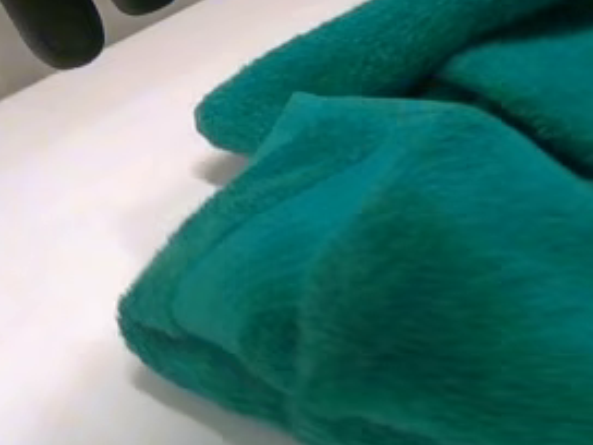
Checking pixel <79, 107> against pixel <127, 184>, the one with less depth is pixel <127, 184>.
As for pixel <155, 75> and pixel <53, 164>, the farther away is pixel <155, 75>.
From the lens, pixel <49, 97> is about sixty-six centimetres away.
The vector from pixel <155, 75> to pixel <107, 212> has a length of twenty centimetres.
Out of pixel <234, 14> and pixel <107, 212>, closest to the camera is pixel <107, 212>.
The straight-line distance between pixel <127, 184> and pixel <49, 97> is twenty-three centimetres.
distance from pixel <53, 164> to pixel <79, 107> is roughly nine centimetres
